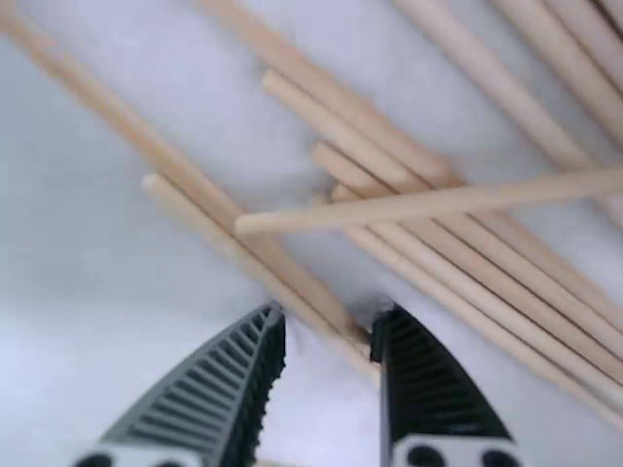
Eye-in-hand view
Q: Find the depth of the spot at pixel (98, 362).
A. 2.9 inches
B. 5.8 inches
A: B. 5.8 inches
Q: Camera distance of the spot at pixel (602, 106)?
A. 3.7 inches
B. 1.8 inches
C. 7.5 inches
A: A. 3.7 inches
Q: ok so the spot at pixel (302, 368) and the spot at pixel (213, 200), which one is further away from the camera in this shot
A. the spot at pixel (213, 200)
B. the spot at pixel (302, 368)
A: B. the spot at pixel (302, 368)
Q: Tell me how far it is between the spot at pixel (213, 200) and the spot at pixel (460, 281).
A. 4.2 inches
B. 9.8 inches
C. 6.4 inches
D. 2.7 inches
A: D. 2.7 inches
Q: What distance is the spot at pixel (460, 281) from the camera at?
A. 7.7 inches
B. 4.7 inches
A: B. 4.7 inches
Q: Checking: how far is the spot at pixel (554, 233) from my camera right now?
A. 2.9 inches
B. 4.5 inches
A: B. 4.5 inches
Q: Where along the depth axis is the spot at pixel (189, 265), counting from the camera?
A. 7.4 inches
B. 4.9 inches
A: B. 4.9 inches
Q: Not the pixel distance, the real one: how far is the spot at pixel (98, 362) from the spot at pixel (554, 233)?
A. 1.3 inches
B. 5.6 inches
C. 0.6 inches
D. 2.7 inches
A: B. 5.6 inches
